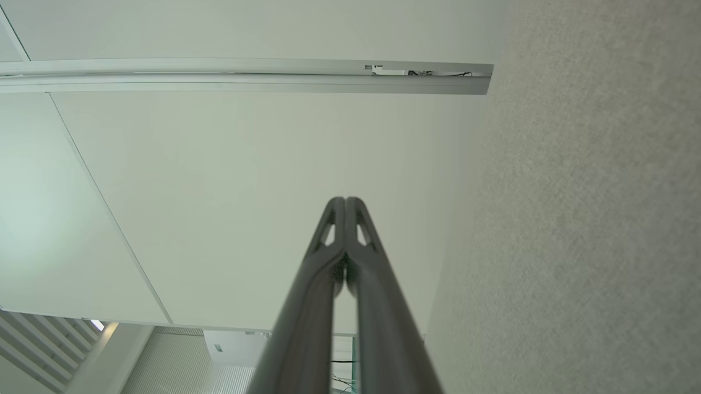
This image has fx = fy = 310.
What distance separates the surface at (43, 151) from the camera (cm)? 78.7
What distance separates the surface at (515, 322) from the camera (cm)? 26.5
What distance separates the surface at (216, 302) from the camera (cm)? 113.7
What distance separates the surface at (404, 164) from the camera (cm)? 75.9
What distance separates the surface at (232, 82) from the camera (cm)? 66.0
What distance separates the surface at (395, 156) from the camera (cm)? 75.0
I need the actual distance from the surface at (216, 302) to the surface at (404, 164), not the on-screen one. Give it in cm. 88.1
